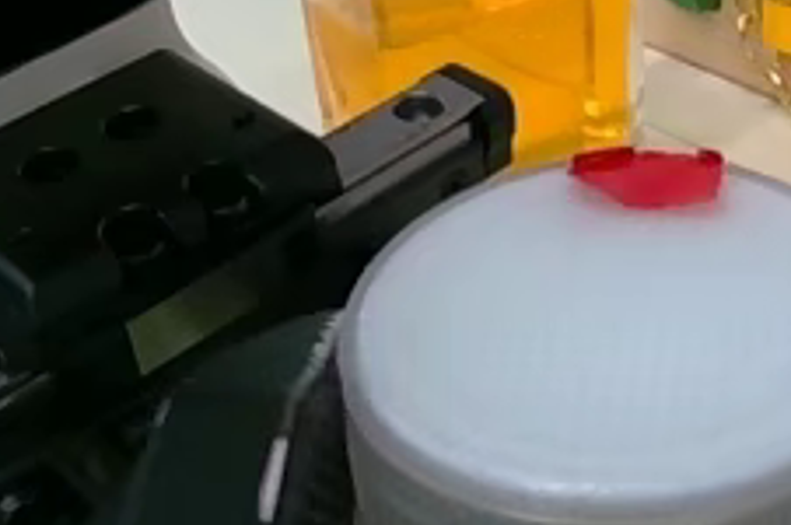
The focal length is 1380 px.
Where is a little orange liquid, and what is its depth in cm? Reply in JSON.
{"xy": [533, 12], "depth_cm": 38.9}
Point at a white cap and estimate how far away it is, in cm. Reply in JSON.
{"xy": [628, 418], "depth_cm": 8.2}
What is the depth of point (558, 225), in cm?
9.9
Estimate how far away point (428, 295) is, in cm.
9.4
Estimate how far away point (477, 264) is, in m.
0.096
